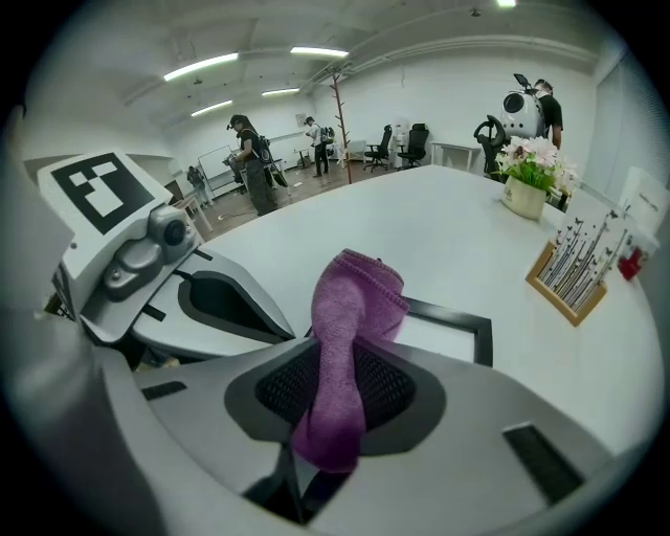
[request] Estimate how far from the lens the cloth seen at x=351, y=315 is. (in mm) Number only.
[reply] 112
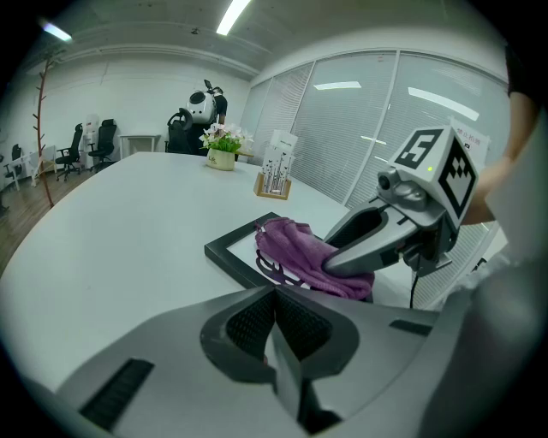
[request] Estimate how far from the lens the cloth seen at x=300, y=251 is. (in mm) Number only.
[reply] 136
